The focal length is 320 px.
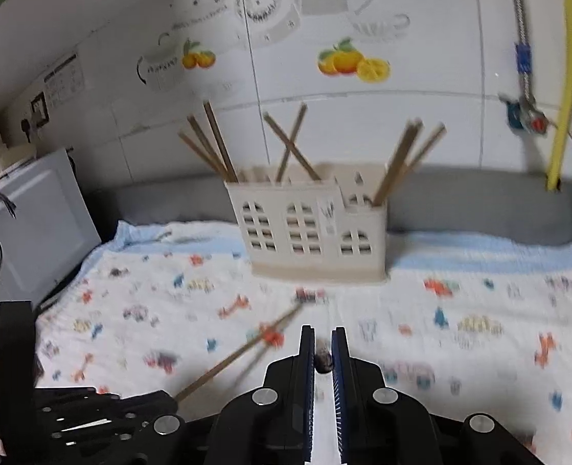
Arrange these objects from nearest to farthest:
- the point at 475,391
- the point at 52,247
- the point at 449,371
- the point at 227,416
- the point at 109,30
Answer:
1. the point at 227,416
2. the point at 475,391
3. the point at 449,371
4. the point at 109,30
5. the point at 52,247

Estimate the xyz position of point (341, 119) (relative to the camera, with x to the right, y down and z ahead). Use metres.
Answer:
(0.078, -0.166, 0.437)

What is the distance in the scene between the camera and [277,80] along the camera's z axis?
1.424 feet

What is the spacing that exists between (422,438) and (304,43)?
1.522 ft

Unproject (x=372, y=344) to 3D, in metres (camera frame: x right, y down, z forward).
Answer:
(0.090, 0.118, 0.307)

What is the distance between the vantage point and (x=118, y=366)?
33.6 cm

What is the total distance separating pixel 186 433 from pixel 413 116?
44.6cm

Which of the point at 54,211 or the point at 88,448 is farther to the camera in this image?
the point at 54,211

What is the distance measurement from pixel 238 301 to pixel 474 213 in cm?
36.8

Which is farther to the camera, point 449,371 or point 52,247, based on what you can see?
point 52,247

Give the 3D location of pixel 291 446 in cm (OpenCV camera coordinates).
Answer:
(0.0, 5.0, 6.1)

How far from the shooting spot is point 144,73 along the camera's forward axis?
487 mm

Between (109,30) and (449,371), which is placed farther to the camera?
(109,30)

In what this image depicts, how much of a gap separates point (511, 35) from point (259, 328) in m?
0.52

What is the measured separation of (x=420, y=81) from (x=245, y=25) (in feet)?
0.88

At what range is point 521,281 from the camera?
33.0cm

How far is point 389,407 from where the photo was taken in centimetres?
6.8

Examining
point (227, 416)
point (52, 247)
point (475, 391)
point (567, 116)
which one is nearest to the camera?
point (227, 416)

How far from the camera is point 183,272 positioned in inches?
19.49

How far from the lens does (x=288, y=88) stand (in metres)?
0.44

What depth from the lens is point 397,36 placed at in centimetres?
34.7

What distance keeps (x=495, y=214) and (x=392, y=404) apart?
0.45 m

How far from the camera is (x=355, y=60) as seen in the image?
1.262 feet
